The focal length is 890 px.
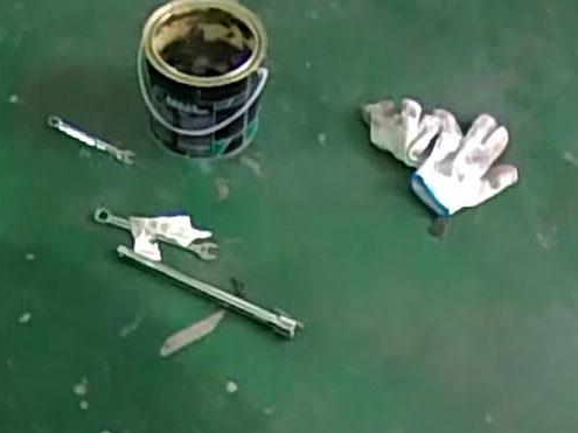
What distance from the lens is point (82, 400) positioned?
1.012m

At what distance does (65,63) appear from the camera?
1243mm

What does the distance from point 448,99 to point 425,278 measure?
34.4 cm

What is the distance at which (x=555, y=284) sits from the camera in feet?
3.893

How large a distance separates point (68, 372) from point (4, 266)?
0.525ft

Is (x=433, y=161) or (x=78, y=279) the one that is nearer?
(x=78, y=279)

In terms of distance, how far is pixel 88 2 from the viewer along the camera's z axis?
4.494ft

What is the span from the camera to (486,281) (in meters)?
1.170

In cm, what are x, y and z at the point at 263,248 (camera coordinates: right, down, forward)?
(-3.3, 4.0, 115.1)

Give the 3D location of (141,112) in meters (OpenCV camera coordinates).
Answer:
(-0.198, -0.140, 1.196)

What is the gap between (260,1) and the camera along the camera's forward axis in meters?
1.369

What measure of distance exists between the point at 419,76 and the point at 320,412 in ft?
1.873

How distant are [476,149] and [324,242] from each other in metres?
0.258

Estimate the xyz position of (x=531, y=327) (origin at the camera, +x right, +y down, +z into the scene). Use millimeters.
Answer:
(302, 138, 1136)

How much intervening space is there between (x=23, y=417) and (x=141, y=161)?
392 millimetres

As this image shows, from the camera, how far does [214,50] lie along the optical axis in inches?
48.09

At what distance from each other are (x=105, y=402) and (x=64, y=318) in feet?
0.391

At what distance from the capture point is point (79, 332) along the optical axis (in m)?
1.064

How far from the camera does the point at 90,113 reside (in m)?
1.200

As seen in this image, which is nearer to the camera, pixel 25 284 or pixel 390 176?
pixel 25 284
